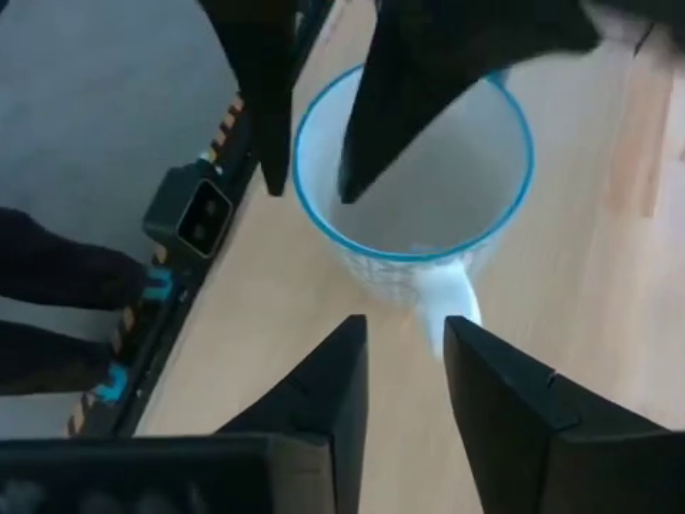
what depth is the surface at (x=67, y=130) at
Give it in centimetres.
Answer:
147.5 cm
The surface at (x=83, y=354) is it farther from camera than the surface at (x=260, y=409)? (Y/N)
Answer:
Y
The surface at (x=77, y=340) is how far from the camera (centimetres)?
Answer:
105.0 cm
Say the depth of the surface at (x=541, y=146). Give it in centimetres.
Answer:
27.3 cm
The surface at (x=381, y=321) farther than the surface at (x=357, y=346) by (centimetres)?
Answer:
16.5 cm
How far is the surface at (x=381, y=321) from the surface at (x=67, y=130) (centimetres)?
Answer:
155.5 cm
